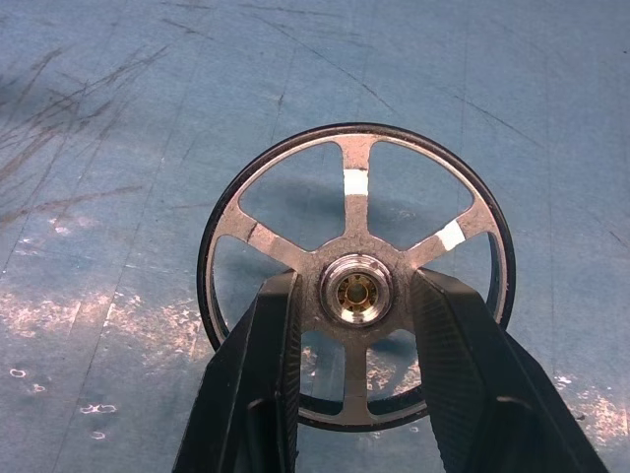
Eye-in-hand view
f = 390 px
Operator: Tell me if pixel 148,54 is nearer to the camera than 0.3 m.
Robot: yes
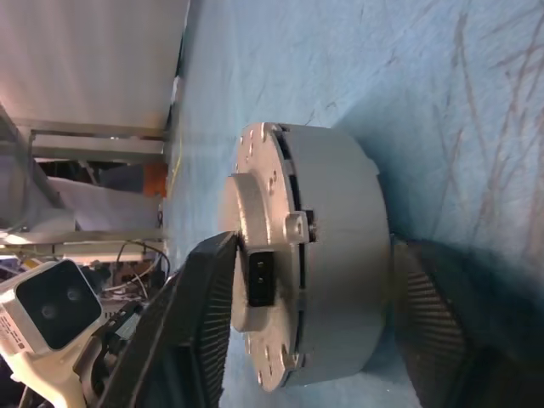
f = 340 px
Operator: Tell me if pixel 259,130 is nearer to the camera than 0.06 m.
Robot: no
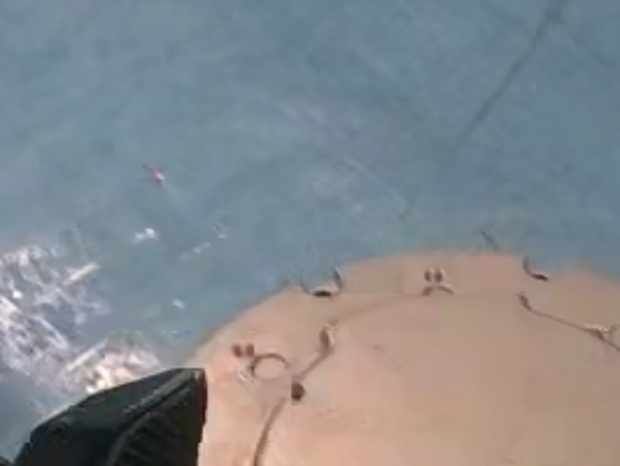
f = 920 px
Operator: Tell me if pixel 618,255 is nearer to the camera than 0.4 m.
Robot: yes
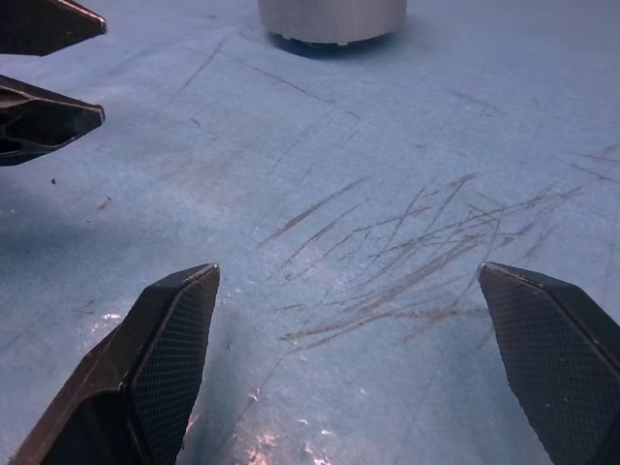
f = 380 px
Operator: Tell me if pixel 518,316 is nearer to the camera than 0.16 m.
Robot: yes
